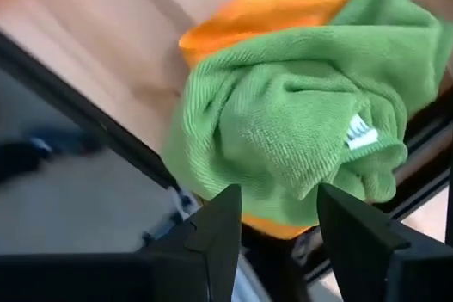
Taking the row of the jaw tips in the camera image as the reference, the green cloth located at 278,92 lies above it.
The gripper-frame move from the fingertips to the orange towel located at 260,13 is 8 millimetres left, 74 millimetres up and 104 millimetres forward.
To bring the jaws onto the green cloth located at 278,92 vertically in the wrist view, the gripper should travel 29 millimetres up.
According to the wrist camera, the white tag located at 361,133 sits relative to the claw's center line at 3 millimetres up.
